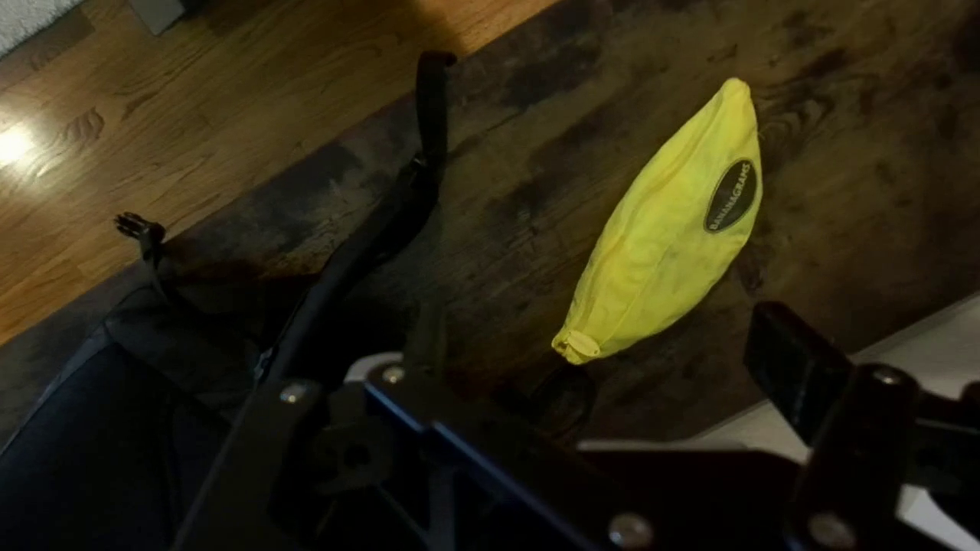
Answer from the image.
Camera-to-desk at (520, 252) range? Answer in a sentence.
The desk at (520, 252) appears at a camera distance of 16.6 inches.
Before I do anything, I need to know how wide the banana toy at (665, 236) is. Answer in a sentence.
Side to side, the width of the banana toy at (665, 236) is about 3.4 inches.
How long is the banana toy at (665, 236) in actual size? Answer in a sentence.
Taking its longest dimension, the banana toy at (665, 236) measures about 7.8 inches.
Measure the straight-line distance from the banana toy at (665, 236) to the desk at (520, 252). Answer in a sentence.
The vector from the banana toy at (665, 236) to the desk at (520, 252) has a length of 4.2 inches.
